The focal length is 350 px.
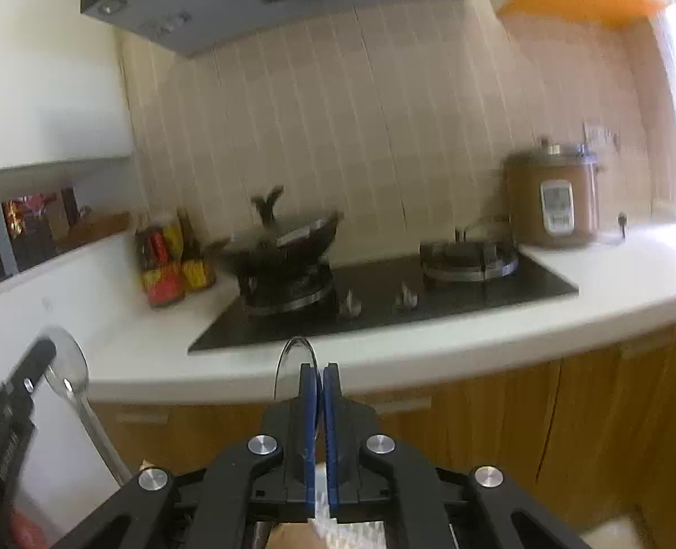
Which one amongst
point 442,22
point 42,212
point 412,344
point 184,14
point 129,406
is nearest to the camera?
point 412,344

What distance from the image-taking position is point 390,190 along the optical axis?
98.5cm

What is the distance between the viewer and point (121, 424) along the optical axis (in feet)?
1.966

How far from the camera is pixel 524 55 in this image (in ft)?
2.659

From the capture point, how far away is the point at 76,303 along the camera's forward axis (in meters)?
0.687

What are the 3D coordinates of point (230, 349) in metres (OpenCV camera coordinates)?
(-0.192, 0.134, 0.593)

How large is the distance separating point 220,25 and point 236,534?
110.7 centimetres

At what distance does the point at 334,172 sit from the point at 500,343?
705mm

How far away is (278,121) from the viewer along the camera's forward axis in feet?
3.124

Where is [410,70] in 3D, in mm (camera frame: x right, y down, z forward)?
(218, -594, 874)

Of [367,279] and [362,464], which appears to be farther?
[367,279]

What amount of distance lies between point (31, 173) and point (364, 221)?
3.184 ft

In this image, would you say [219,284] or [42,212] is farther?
[42,212]

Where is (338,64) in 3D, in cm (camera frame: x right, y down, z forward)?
(0.8, -61.6, 88.7)

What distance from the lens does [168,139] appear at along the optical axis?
38.82 inches

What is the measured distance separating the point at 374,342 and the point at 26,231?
2.726 meters

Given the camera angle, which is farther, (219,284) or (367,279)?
(219,284)

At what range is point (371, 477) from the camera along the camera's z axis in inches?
2.81

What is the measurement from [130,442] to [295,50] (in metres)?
1.136

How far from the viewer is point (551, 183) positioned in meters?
0.686

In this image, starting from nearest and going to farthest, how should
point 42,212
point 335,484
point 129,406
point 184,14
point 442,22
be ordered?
1. point 335,484
2. point 129,406
3. point 184,14
4. point 442,22
5. point 42,212

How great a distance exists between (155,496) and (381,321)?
1.755 ft

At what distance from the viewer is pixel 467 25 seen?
806 millimetres
